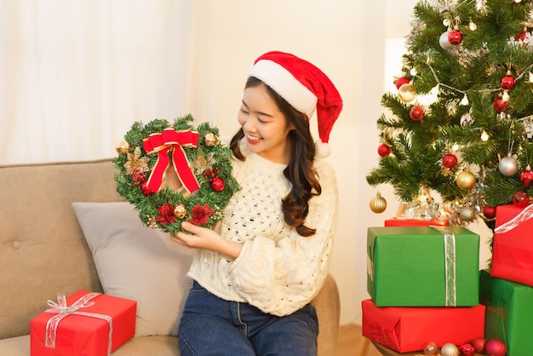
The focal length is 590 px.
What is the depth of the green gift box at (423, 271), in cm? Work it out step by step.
Edges: (366, 266), (479, 266)
Actual size ≈ 31.6 cm
Size in pixels = 479 - 366 = 113 px
Depth = focal length × actual size / size in pixels = 590 × 31.6 / 113 = 165.0 cm
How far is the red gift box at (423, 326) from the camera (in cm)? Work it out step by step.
Edges: (361, 326), (484, 331)
Actual size ≈ 34.9 cm
Size in pixels = √((484 - 361)² + (331 - 326)²) = 123 px
Depth = focal length × actual size / size in pixels = 590 × 34.9 / 123 = 167.4 cm
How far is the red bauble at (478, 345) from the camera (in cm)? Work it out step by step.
Edges: (478, 337), (478, 353)
Actual size ≈ 4.6 cm
Size in pixels = 353 - 337 = 16 px
Depth = focal length × actual size / size in pixels = 590 × 4.6 / 16 = 169.6 cm
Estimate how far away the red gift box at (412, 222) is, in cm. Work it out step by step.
Edges: (384, 222), (448, 222)
Actual size ≈ 20.8 cm
Size in pixels = 448 - 384 = 64 px
Depth = focal length × actual size / size in pixels = 590 × 20.8 / 64 = 191.8 cm
